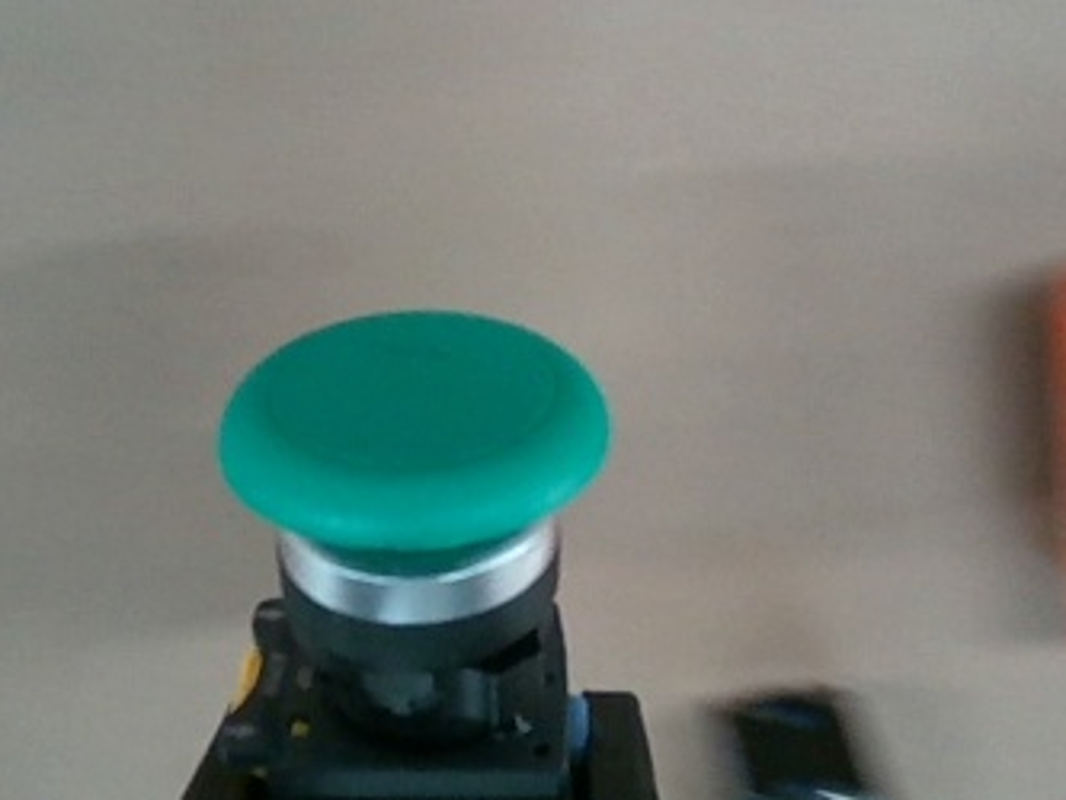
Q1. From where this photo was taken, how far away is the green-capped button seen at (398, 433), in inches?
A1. 4.8

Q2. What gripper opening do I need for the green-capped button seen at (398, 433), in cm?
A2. 3.9

